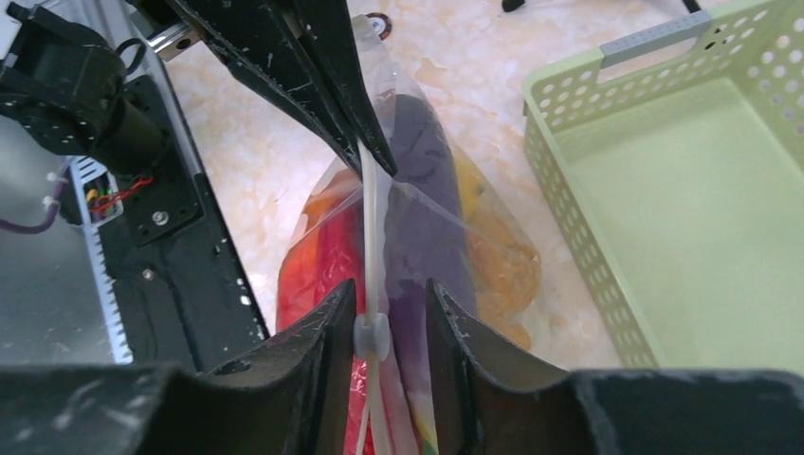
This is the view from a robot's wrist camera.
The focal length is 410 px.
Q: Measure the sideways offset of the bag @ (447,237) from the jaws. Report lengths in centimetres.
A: That's 2.3 centimetres to the right.
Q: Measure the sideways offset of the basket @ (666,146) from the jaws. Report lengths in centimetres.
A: That's 22.9 centimetres to the right.
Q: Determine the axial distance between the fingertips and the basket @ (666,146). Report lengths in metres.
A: Roughly 0.197 metres.
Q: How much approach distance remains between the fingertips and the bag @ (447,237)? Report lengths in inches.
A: The bag @ (447,237) is 1.2 inches ahead.
